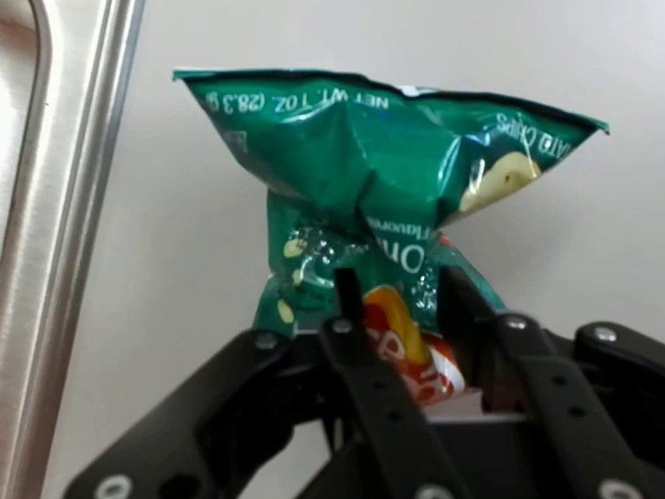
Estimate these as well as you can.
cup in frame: No.
farther item, the packet at (400, 158) vs the spot at (1, 214): The spot at (1, 214).
